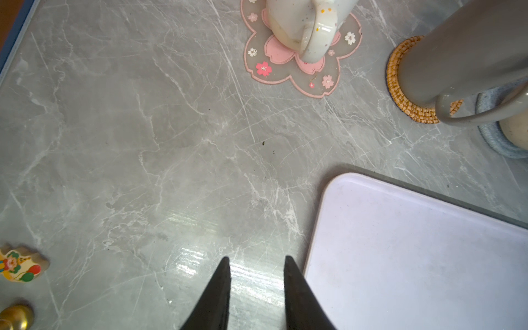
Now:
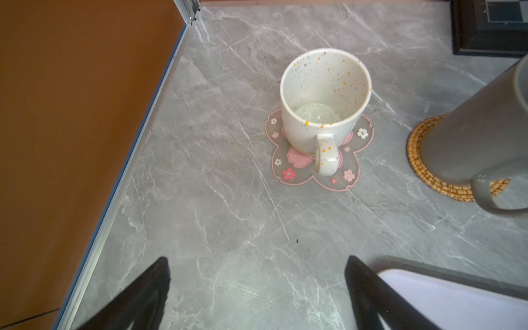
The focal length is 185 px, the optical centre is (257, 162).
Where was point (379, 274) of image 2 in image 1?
[336, 177]
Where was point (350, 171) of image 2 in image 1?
[329, 77]
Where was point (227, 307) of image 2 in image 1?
[177, 204]
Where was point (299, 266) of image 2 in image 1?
[262, 168]
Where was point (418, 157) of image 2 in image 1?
[395, 75]
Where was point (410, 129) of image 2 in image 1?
[395, 45]
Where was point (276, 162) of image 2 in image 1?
[250, 53]
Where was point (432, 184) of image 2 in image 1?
[400, 102]
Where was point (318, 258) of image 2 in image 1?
[283, 161]
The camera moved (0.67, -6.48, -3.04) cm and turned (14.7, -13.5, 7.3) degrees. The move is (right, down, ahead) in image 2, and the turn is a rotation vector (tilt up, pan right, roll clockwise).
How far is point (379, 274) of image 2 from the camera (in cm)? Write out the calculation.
Same point in image 1: (336, 177)
Lens distortion: small, but non-square pixels can throw off triangulation
Depth by eye ≈ 20.2 cm
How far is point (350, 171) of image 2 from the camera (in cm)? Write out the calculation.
Same point in image 1: (329, 77)
Lens distortion: small, but non-square pixels can throw off triangulation
Depth by eye ≈ 25.1 cm
